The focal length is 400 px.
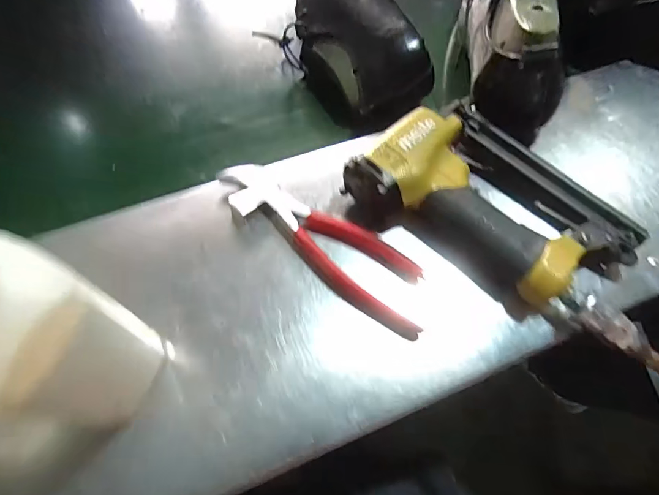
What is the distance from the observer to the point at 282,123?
0.421m

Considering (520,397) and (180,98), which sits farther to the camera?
(520,397)

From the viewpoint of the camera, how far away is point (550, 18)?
30.6cm

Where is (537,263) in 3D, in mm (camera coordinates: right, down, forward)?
(141, 11, 271)

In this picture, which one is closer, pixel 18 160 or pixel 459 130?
pixel 459 130

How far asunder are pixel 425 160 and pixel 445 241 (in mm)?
62

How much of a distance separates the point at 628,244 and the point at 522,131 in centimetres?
12.1

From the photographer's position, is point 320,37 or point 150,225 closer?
point 150,225

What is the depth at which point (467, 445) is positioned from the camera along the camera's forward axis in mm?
940

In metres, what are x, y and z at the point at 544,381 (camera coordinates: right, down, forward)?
(0.475, 0.297, 0.884)

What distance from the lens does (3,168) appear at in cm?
84.4

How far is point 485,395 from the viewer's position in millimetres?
950

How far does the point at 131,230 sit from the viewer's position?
31.1 centimetres

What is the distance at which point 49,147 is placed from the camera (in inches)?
39.87

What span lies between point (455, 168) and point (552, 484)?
2.844 feet

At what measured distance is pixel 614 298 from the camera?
29.7cm

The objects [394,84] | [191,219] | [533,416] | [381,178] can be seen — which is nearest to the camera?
[381,178]

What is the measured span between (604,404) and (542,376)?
0.118 m

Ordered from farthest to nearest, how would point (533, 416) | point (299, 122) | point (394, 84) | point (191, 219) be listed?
point (533, 416) → point (299, 122) → point (394, 84) → point (191, 219)

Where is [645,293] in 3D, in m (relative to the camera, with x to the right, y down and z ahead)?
(0.238, 0.035, 0.301)

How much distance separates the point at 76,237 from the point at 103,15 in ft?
3.595

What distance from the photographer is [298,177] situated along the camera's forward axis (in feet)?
1.091

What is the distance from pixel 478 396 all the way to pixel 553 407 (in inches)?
6.26
